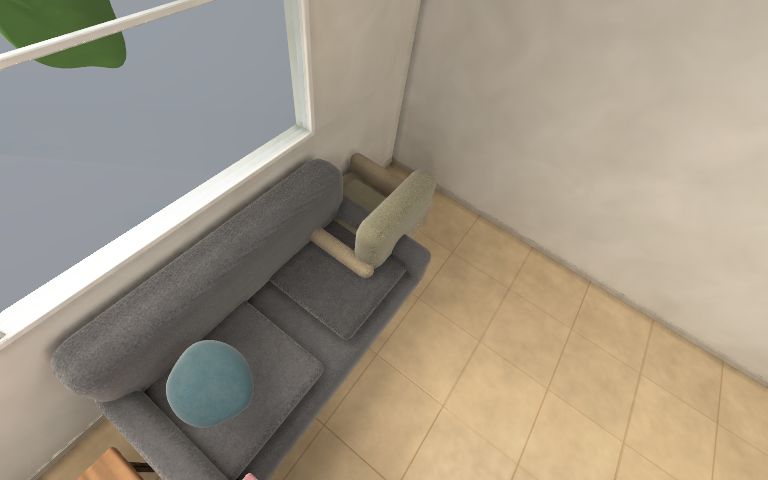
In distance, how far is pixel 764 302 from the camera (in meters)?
2.050

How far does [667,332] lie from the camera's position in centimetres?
254.0

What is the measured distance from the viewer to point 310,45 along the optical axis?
1539 millimetres

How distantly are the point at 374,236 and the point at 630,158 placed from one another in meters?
1.552

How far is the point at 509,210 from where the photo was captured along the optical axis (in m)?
2.743

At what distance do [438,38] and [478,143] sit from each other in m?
0.748

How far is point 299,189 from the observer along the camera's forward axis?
6.028ft

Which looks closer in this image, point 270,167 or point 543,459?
point 270,167

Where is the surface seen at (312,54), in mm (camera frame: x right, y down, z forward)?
(-335, -868, 1608)

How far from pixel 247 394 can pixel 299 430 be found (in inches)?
16.28

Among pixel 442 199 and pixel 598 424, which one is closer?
pixel 598 424

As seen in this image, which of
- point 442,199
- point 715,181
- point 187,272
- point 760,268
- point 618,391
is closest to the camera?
point 187,272

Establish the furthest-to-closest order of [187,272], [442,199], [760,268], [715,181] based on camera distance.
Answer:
[442,199] → [760,268] → [715,181] → [187,272]

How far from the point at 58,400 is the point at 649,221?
3254 millimetres

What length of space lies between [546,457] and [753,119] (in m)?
1.999

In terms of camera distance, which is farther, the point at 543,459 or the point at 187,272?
the point at 543,459

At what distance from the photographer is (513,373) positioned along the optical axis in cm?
223.0

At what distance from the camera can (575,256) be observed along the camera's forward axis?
264.9 cm

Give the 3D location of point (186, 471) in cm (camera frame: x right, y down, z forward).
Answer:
(-75.4, 88.4, 131.2)

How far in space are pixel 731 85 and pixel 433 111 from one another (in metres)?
1.596

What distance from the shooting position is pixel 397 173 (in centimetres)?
312.4

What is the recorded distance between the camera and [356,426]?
76.81 inches

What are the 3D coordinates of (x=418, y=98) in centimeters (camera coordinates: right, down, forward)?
(25.9, -106.1, 257.6)
